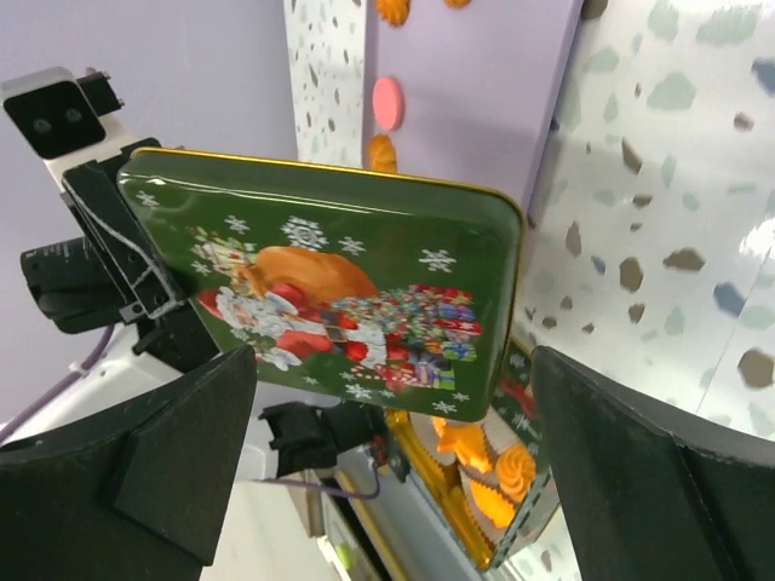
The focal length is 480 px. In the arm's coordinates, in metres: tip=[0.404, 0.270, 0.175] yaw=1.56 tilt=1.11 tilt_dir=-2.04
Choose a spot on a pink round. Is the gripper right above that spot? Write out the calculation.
Pink round: pixel (389, 96)
Going straight down, the gripper lands at: (699, 261)
Gap right in the picture ≈ -0.275 m
Gap up in the picture ≈ 0.055 m
Picture right, in the arm's axes = (cos(yaw), sin(yaw)) = (cos(1.56), sin(1.56)) = (0.011, 1.000)
Picture up, in the arm's axes = (-sin(yaw), cos(yaw)) = (-1.000, 0.011)
Move = gap right * picture right + gap up * picture up = -0.275 * (0.011, 1.000) + 0.055 * (-1.000, 0.011) = (-0.058, -0.274) m
Target = tip + move = (0.404, 0.270) + (-0.058, -0.274) = (0.346, -0.004) m
Length of the move = sqrt((-0.058)^2 + (-0.274)^2) = 0.280 m
Lined up (within 0.02 m)? 0.280 >= 0.02, so no
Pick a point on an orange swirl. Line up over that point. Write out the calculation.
Orange swirl: pixel (515, 466)
Going straight down, the gripper lands at: (699, 261)
Gap right in the picture ≈ -0.069 m
Gap up in the picture ≈ -0.180 m
Picture right, in the arm's axes = (cos(yaw), sin(yaw)) = (cos(1.56), sin(1.56)) = (0.011, 1.000)
Picture up, in the arm's axes = (-sin(yaw), cos(yaw)) = (-1.000, 0.011)
Move = gap right * picture right + gap up * picture up = -0.069 * (0.011, 1.000) + (-0.180) * (-1.000, 0.011) = (0.179, -0.071) m
Target = tip + move = (0.404, 0.270) + (0.179, -0.071) = (0.583, 0.199) m
Length of the move = sqrt(0.179^2 + (-0.071)^2) = 0.193 m
Lined up to begin with (within 0.02 m)? 0.193 >= 0.02, so no
